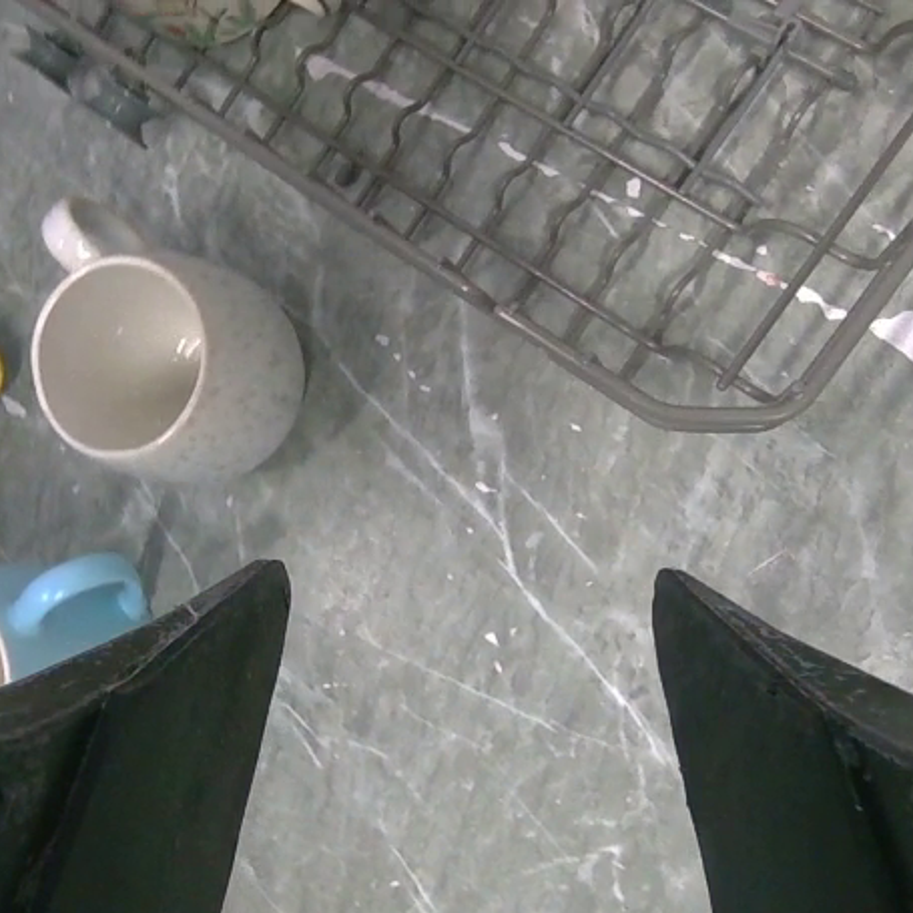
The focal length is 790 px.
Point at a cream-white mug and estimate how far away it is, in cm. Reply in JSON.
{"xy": [167, 360], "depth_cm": 36.9}
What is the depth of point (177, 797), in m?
0.10
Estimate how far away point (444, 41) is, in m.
0.35
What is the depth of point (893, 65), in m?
0.31
